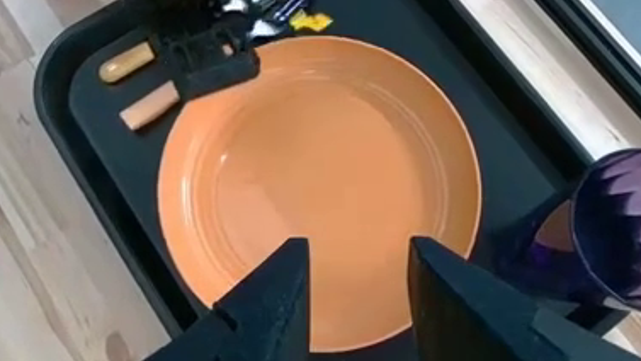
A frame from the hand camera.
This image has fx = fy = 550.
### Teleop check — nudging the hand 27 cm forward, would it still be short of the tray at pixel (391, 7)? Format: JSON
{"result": true}

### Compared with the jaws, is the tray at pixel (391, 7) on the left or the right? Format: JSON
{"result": "right"}

